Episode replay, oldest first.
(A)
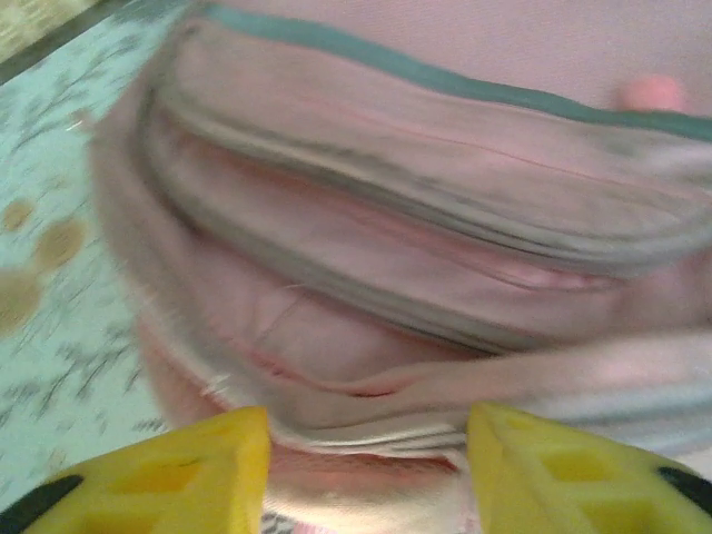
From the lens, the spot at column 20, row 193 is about twenty-six centimetres away.
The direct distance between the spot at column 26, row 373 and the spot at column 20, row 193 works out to eleven centimetres.
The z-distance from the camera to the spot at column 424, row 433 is twelve centimetres.
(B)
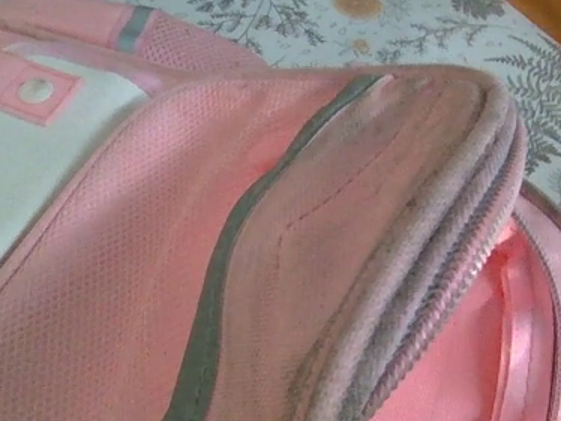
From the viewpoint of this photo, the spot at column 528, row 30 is forty-eight centimetres away.
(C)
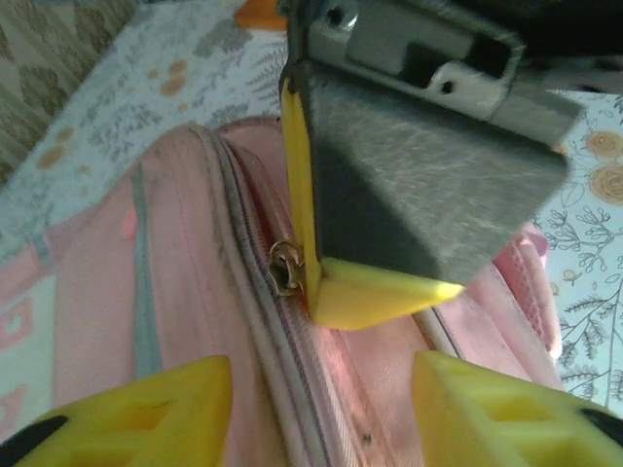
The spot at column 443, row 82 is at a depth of seven centimetres.
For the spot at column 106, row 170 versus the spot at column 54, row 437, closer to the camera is the spot at column 54, row 437.
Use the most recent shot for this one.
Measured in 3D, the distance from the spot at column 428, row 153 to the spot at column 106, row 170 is forty-six centimetres.
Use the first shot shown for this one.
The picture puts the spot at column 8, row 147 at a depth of twenty-seven centimetres.
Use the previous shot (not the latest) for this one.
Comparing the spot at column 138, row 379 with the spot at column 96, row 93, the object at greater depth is the spot at column 96, row 93.
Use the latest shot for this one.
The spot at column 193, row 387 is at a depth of seven centimetres.
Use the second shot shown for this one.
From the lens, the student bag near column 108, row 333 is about twenty-one centimetres away.
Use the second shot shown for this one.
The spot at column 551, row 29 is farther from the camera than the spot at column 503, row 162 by thirty-seven centimetres.
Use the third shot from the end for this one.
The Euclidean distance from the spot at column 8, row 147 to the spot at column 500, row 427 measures thirty-four centimetres.
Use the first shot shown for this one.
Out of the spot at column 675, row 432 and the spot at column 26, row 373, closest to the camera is the spot at column 675, row 432.
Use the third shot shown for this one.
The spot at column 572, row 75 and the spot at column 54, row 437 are eleven centimetres apart.
